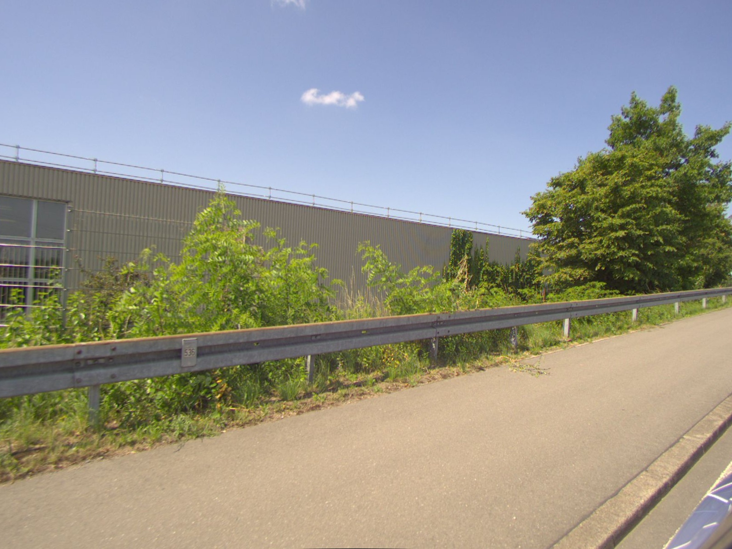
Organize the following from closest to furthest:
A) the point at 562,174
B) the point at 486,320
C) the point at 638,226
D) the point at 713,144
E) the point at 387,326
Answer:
the point at 387,326
the point at 486,320
the point at 638,226
the point at 562,174
the point at 713,144

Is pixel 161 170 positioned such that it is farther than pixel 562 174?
Yes

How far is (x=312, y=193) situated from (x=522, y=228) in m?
21.6

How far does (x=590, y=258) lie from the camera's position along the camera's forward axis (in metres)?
19.8

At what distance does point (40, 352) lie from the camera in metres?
4.27

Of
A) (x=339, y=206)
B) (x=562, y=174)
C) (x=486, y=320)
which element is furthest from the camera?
(x=339, y=206)

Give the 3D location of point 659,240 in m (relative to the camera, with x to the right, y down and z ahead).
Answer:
(12.71, -1.43, 19.88)

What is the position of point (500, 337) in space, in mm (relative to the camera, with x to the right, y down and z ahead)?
(2219, 1003, 7572)

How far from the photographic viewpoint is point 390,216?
106ft

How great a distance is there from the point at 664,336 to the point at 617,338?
4.32 ft

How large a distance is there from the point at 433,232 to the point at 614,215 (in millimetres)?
16893

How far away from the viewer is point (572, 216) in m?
19.0

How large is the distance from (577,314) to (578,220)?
11.3 m

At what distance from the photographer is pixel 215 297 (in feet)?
15.8

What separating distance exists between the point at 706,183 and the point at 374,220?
18.8m

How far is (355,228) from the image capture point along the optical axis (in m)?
30.8

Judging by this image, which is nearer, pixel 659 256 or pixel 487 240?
pixel 659 256

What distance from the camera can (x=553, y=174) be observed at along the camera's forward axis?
1962 centimetres

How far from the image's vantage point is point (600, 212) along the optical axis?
1727 centimetres

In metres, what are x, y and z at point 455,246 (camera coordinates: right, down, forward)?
(7.12, -2.14, 36.34)

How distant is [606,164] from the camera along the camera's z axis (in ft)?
62.4

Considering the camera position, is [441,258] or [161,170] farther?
[441,258]

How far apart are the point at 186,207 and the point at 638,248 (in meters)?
21.5
